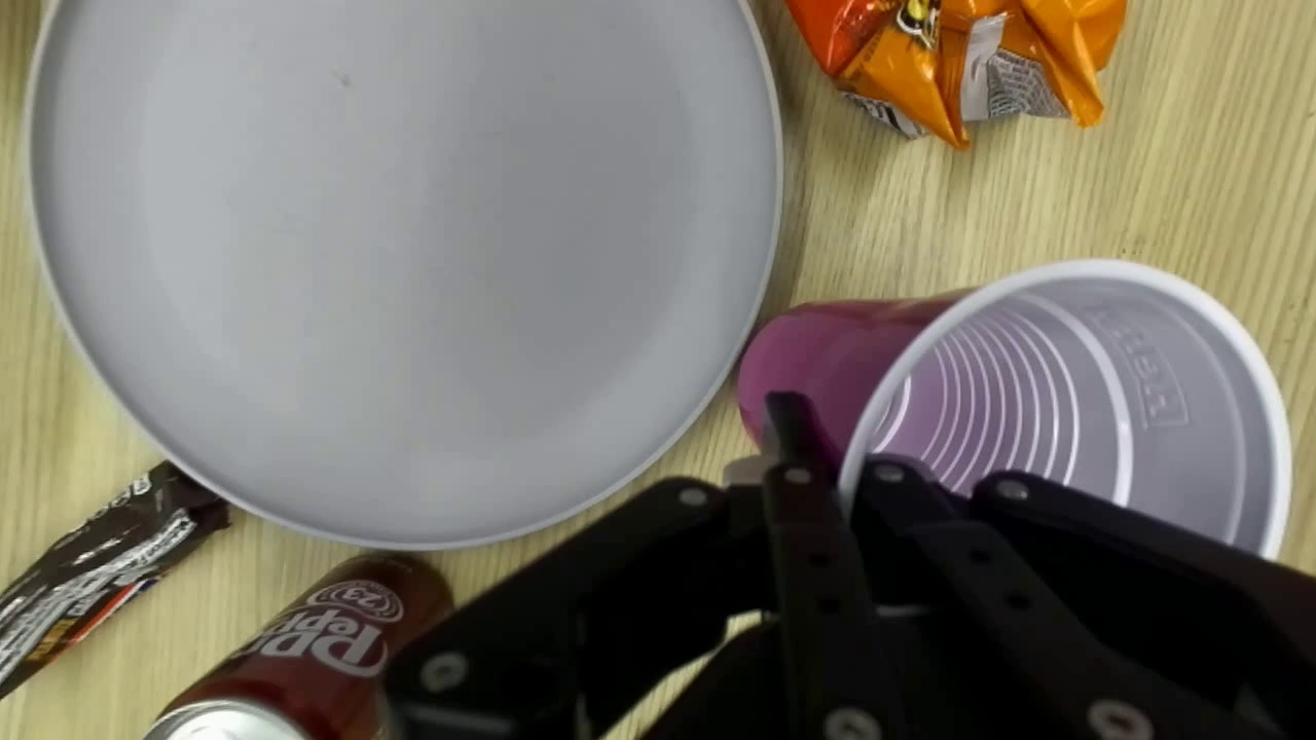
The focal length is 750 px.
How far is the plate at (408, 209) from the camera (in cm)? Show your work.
Actual size ≈ 25.6 cm
Edge pixels: (47, 274), (767, 274)
Size in pixels = 767 - 47 = 720 px
Distance from the camera = focal length × actual size / size in pixels = 750 × 25.6 / 720 = 26.7 cm
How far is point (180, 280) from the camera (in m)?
0.279
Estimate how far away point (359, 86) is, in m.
0.271
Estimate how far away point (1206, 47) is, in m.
0.264
